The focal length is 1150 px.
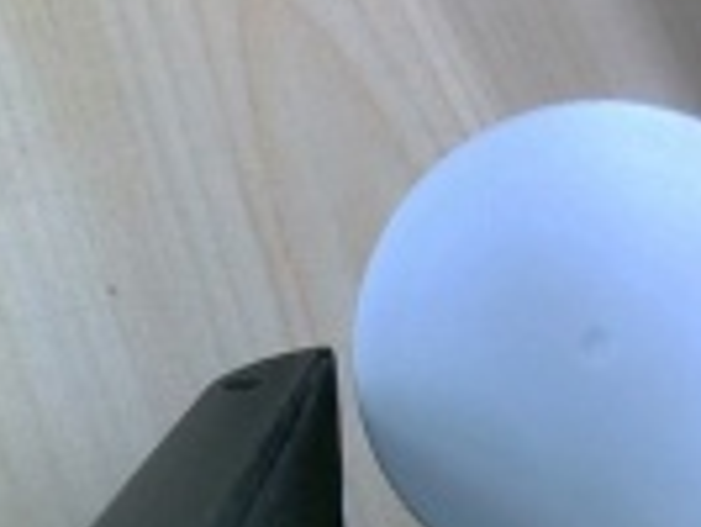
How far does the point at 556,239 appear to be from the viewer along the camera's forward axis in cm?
9.1

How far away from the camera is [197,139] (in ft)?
0.533

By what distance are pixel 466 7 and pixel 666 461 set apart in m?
0.084

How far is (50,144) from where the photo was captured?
0.168 m

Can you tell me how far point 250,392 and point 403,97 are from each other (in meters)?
0.068

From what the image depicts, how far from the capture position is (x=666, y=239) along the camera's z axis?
0.089 m

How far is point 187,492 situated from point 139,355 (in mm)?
80

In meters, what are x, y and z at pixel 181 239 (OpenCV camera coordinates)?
(-0.022, -0.003, 0.161)

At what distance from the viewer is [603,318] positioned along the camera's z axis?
8.9 cm

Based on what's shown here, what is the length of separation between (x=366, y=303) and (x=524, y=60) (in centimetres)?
6.6

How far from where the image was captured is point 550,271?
9.1cm

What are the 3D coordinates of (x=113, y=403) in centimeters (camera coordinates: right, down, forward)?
(-3.1, 1.9, 16.0)

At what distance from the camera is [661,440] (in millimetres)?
87

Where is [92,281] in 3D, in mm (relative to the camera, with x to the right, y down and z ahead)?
(-34, 3, 164)

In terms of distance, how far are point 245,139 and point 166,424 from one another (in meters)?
0.039

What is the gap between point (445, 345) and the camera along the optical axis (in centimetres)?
9.3

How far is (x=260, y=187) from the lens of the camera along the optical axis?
0.159 meters

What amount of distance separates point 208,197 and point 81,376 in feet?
0.097
